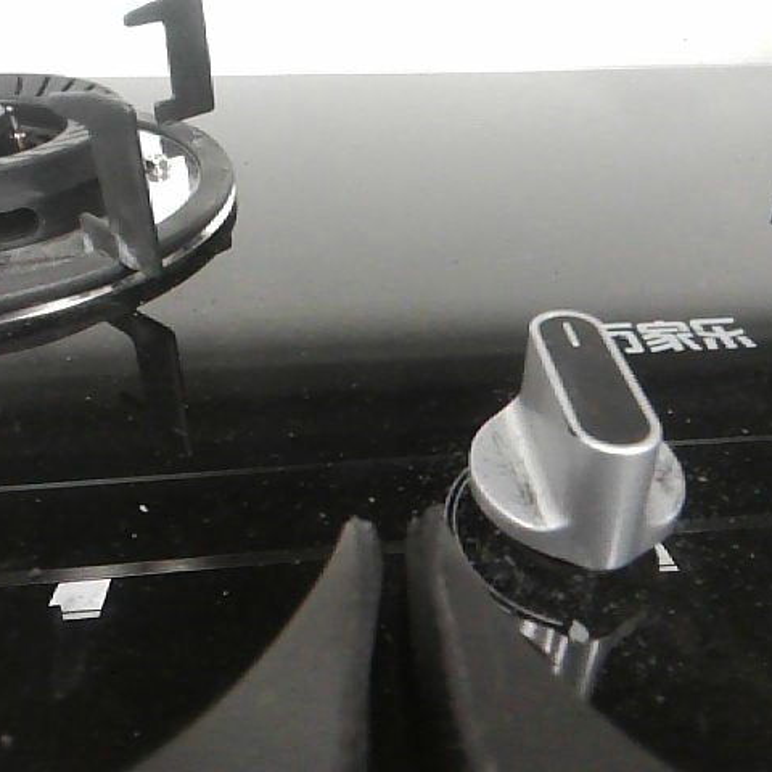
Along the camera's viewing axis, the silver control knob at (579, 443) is 140 millimeters out.
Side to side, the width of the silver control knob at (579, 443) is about 39 millimeters.
